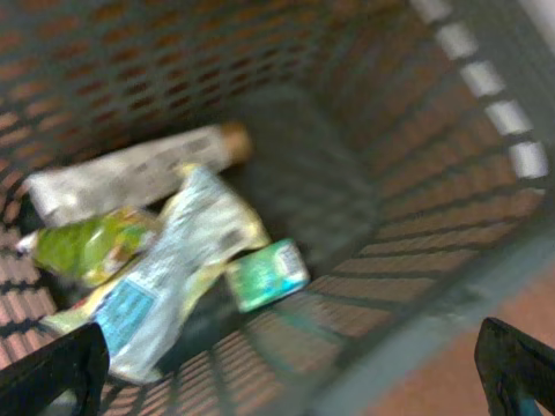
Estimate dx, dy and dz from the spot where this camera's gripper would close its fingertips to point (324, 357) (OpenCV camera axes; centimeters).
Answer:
(2.2, 4.7, 10.5)

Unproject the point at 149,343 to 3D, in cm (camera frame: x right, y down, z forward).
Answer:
(-10.2, 10.9, 30.6)

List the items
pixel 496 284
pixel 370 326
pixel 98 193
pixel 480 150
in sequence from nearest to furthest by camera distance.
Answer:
1. pixel 496 284
2. pixel 370 326
3. pixel 480 150
4. pixel 98 193

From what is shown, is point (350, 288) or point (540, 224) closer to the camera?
point (540, 224)

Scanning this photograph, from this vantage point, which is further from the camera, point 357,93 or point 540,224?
point 357,93

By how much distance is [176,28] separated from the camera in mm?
303

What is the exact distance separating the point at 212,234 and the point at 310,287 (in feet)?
0.39

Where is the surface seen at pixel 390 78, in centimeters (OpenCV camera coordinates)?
(10.8, -12.4, 35.2)

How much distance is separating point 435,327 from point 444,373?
1.116 feet

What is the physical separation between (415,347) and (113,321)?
0.730ft

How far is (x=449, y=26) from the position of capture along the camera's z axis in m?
0.28

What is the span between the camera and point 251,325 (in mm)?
374

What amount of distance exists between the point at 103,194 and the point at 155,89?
0.12 m

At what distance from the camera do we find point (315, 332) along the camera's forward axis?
0.816ft

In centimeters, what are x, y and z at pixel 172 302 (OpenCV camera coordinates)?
(-8.8, 8.0, 32.2)

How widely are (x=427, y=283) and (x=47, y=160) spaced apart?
35.0cm

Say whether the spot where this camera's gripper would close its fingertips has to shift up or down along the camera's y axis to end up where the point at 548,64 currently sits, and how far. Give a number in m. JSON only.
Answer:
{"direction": "up", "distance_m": 0.128}

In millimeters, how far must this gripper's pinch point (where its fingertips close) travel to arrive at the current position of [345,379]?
95

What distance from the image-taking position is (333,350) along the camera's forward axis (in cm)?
20.4

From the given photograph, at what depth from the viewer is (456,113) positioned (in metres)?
0.30

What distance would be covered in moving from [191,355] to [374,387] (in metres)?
0.25

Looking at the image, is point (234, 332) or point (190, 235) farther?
point (234, 332)

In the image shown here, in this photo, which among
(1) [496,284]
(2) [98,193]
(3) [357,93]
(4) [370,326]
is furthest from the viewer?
(3) [357,93]

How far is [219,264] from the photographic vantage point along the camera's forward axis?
38.7 cm

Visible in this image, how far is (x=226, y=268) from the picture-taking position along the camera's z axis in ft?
1.28

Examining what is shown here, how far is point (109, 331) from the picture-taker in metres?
0.29

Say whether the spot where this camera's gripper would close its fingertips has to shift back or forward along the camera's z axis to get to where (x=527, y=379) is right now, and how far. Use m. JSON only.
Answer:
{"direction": "back", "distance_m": 0.025}
